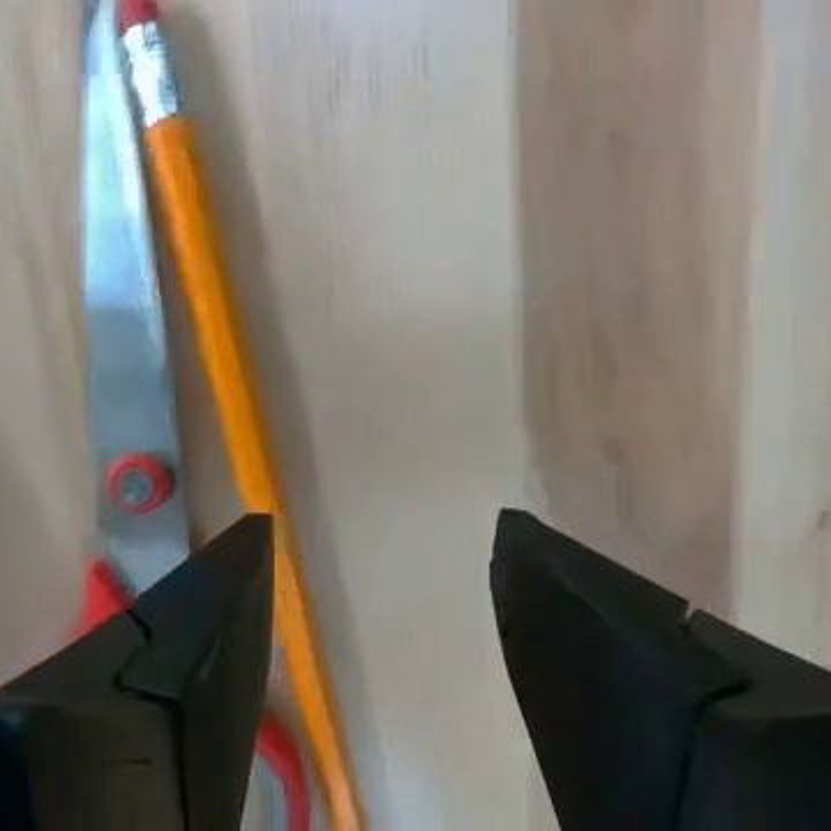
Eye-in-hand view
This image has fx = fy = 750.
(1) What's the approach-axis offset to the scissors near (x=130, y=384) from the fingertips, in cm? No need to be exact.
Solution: 3 cm
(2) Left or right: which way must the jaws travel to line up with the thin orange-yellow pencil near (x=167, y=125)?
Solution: left
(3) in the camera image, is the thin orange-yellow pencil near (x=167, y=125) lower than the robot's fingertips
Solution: no
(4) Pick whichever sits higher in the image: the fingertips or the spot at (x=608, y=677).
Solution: the fingertips
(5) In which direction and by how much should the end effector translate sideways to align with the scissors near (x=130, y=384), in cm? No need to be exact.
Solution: 5 cm to the left
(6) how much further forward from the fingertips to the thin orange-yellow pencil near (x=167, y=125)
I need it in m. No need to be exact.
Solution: 0.03 m
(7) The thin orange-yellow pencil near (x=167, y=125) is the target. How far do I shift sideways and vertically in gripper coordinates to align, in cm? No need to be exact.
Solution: 4 cm to the left, 6 cm up
